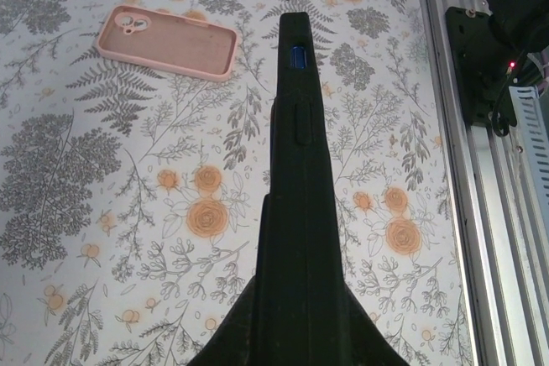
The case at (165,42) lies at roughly 43 cm from the camera.
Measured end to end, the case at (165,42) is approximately 16 cm.
